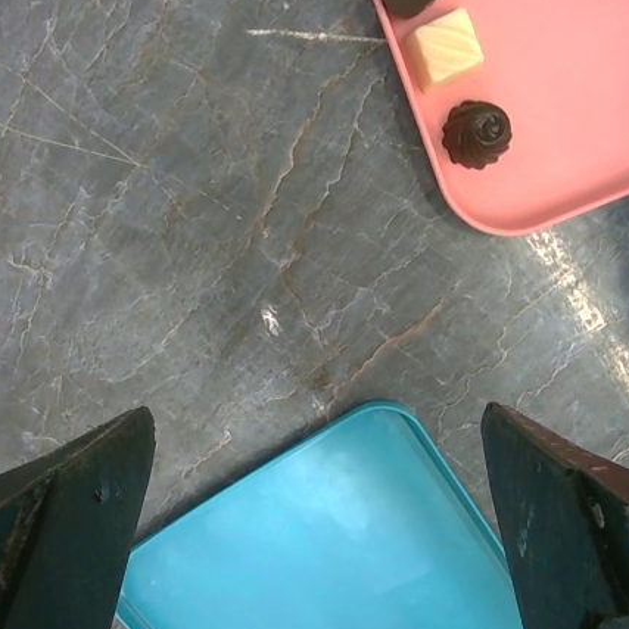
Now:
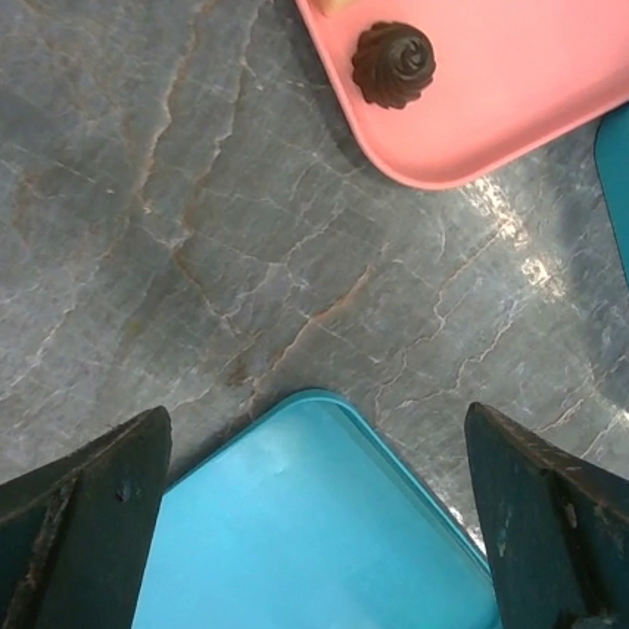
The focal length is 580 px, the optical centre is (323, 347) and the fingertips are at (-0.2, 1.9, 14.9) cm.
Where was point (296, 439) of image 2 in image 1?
[363, 445]
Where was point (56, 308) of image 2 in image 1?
[183, 307]
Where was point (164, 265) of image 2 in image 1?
[272, 281]
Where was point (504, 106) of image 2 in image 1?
[570, 172]
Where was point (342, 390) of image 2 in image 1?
[409, 405]
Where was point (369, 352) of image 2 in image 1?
[436, 374]
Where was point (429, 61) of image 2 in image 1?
[506, 131]
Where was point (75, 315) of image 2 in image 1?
[196, 315]
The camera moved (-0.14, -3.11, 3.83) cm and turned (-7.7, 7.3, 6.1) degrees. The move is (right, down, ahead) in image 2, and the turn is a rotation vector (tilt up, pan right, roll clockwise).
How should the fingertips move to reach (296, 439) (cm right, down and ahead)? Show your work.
In image 1: (363, 445)
Lens distortion: small
Corrected for the turn = (363, 445) rotated by (7.7, -7.3, -6.1) degrees = (295, 365)
Disparity in y = 365 - 439 = -74 px
Pixels from centre = 365 - 347 = 18 px
Depth = (focal length × move down - pixels from centre × move ahead) / disparity = (580 × (-3.11) - 18 × 3.83) / (-74) = (-1803.8 - 68.94) / (-74) = -1872.74 / (-74) = 25.3 cm
Right of the camera = (x - centre x) × depth / focal length = (296 - 323) × 25.3 / 580 = -1.2 cm
Down from the camera = (y - centre y) × depth / focal length = (439 - 347) × 25.3 / 580 = 4.0 cm
From the fingertips = (right, down, depth) - fingertips = (-1.2, 4.0, 25.3) - (-0.2, 1.9, 14.9) = (-1.0, 2.1, 10.4) cm
Between the fingers? no
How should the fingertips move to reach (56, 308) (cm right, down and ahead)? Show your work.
In image 1: (183, 307)
Lens distortion: small
Corrected for the turn = (183, 307) rotated by (7.7, -7.3, -6.1) degrees = (91, 244)
Disparity in y = 244 - 308 = -64 px
Pixels from centre = 244 - 347 = -103 px
Depth = (focal length × move down - pixels from centre × move ahead) / disparity = (580 × (-3.11) - (-103) × 3.83) / (-64) = (-1803.8 - (-394.49)) / (-64) = -1409.31 / (-64) = 22.0 cm
Right of the camera = (x - centre x) × depth / focal length = (56 - 323) × 22.0 / 580 = -10.1 cm
Down from the camera = (y - centre y) × depth / focal length = (308 - 347) × 22.0 / 580 = -1.5 cm
From the fingertips = (right, down, depth) - fingertips = (-10.1, -1.5, 22.0) - (-0.2, 1.9, 14.9) = (-9.9, -3.4, 7.1) cm
Between the fingers? no
